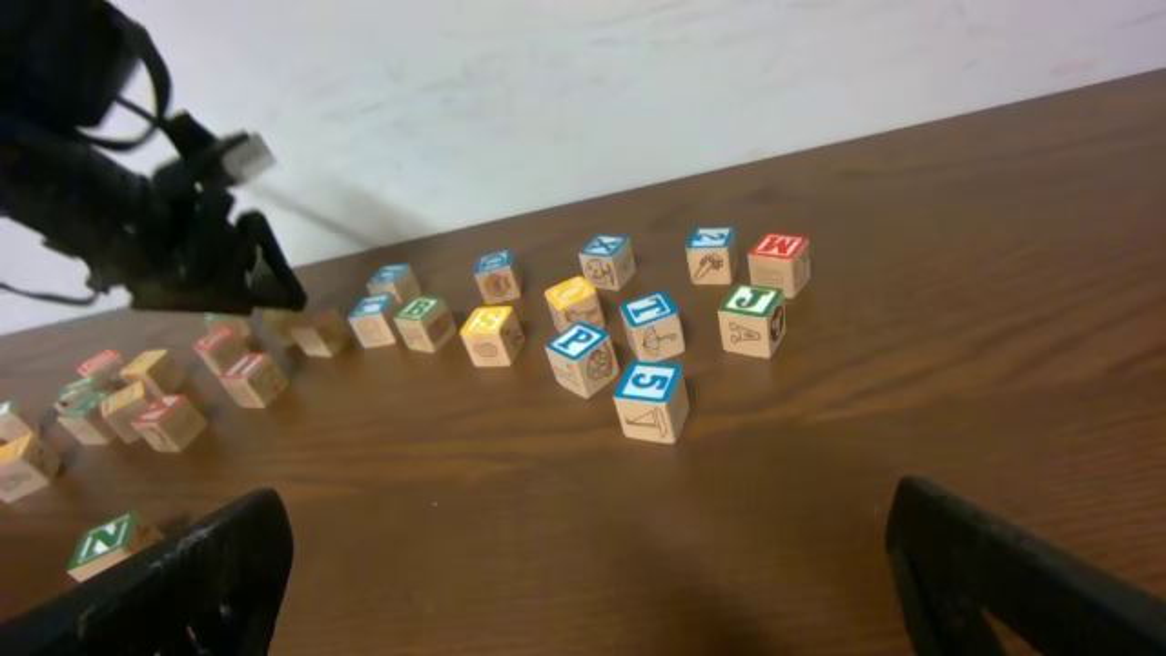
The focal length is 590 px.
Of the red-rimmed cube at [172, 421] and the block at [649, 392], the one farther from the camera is the red-rimmed cube.
